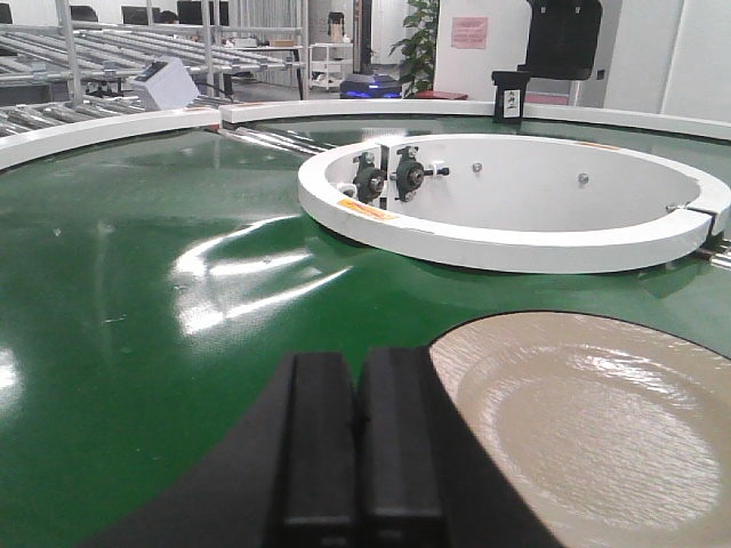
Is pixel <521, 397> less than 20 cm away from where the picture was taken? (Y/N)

N

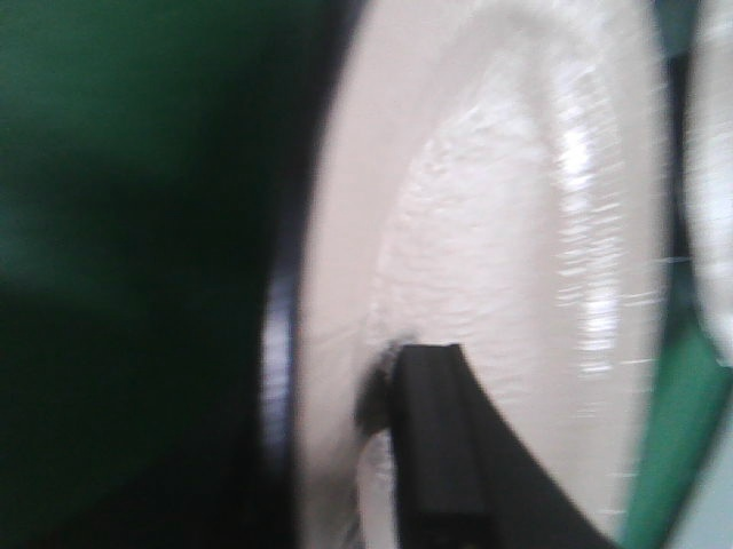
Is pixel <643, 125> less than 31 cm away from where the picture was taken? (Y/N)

Y

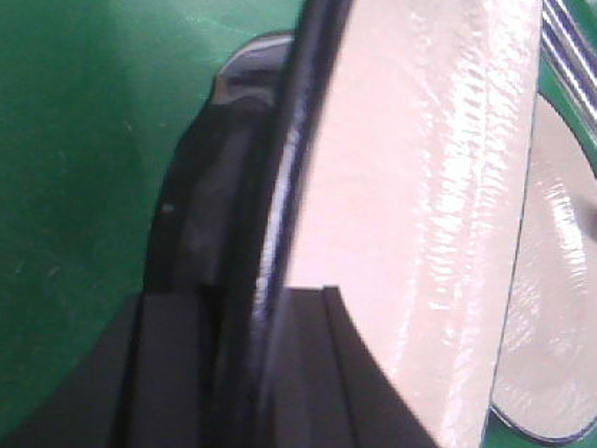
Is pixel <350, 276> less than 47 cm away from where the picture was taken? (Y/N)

Y

